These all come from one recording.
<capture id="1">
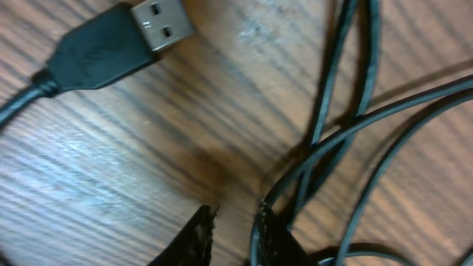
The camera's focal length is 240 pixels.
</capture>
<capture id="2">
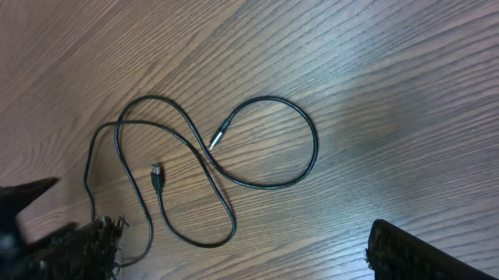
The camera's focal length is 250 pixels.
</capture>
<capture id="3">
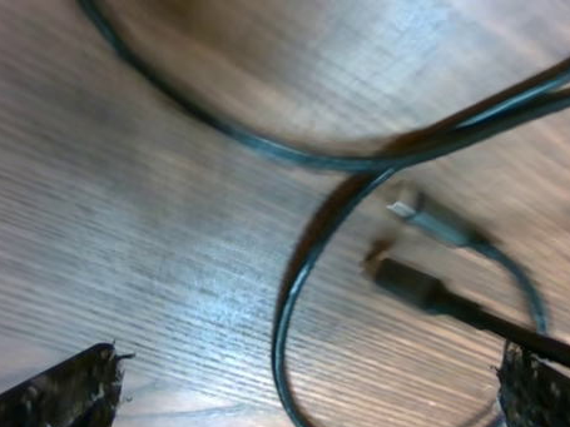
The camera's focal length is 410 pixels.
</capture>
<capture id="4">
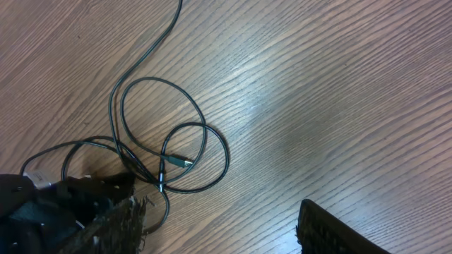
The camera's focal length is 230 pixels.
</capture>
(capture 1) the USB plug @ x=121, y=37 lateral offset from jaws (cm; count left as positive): 2.8
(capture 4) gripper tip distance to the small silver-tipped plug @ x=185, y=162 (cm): 25.0
